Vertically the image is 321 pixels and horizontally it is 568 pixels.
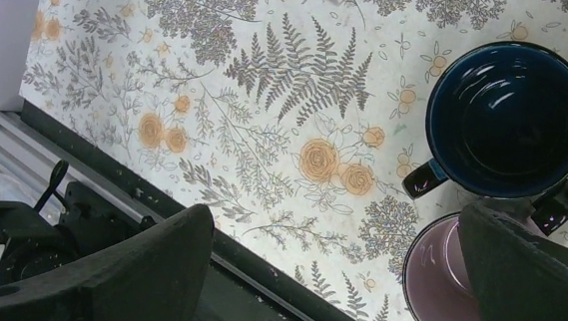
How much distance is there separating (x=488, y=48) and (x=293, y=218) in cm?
23.7

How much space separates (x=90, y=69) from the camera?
0.56m

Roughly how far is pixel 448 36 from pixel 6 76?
0.63m

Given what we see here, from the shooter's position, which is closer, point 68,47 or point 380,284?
point 380,284

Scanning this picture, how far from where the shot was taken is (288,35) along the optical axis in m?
0.40

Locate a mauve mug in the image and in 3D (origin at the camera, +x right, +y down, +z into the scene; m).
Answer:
(443,289), at (0.111, 0.090, 0.287)

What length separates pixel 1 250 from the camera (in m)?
0.40

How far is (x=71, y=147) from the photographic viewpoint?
1.987ft

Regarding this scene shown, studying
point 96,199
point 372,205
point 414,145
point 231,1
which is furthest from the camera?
point 96,199

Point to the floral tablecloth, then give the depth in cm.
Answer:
[289,85], 40.3 cm

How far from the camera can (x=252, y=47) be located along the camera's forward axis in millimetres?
425

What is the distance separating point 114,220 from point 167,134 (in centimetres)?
12.3

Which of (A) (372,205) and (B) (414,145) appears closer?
(B) (414,145)

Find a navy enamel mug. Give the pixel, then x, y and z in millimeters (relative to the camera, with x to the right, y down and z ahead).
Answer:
[509, 120], at (163, -29, 294)

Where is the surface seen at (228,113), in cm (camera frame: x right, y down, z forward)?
(-5.5, -4.8, 44.5)

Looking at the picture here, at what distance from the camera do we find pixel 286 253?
41.2 cm

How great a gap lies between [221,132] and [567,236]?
0.32 m

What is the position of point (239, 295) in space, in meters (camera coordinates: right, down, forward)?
(-0.044, 0.137, 0.446)

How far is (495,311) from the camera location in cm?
10.9

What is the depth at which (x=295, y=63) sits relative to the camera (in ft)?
1.31
